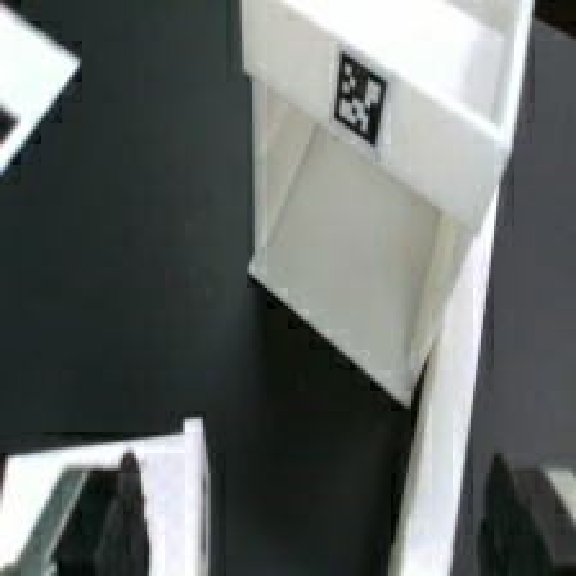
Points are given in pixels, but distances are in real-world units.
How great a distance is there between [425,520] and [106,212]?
0.229 m

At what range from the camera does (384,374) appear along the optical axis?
24.7 centimetres

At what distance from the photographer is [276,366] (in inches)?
9.77

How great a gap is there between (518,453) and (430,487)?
77 mm

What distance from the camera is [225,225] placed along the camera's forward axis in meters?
0.282

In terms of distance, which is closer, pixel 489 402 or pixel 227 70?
pixel 489 402

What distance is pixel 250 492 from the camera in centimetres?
22.2

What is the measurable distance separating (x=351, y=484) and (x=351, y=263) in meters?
0.085

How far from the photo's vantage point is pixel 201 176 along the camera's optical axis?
29.6 cm

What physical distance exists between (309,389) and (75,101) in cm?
22.4

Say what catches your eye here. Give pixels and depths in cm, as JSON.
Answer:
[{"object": "casing", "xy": [361, 232], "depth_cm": 28.2}]

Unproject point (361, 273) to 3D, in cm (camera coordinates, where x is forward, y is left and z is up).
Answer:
(27.1, -4.6, 0.4)

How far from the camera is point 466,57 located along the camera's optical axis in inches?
8.14

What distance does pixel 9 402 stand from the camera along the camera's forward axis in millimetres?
232

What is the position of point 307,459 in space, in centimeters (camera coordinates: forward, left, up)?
(23.0, -0.9, -5.6)

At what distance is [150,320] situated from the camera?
25.4 centimetres

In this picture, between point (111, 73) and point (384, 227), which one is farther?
point (111, 73)

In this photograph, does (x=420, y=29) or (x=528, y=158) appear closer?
(x=420, y=29)
